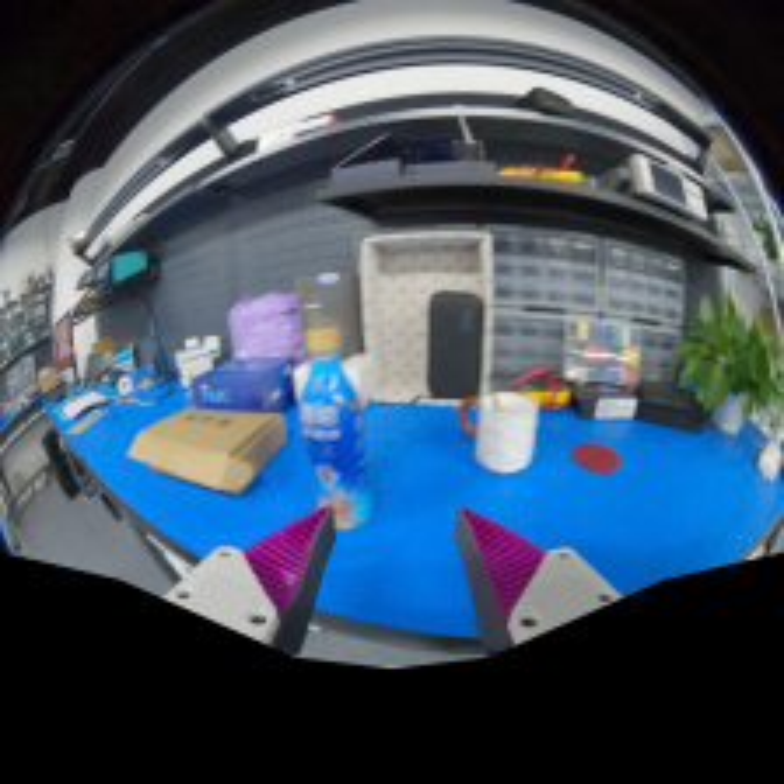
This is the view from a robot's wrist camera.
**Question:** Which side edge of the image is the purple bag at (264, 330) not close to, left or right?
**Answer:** Right

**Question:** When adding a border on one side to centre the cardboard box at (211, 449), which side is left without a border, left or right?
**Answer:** Right

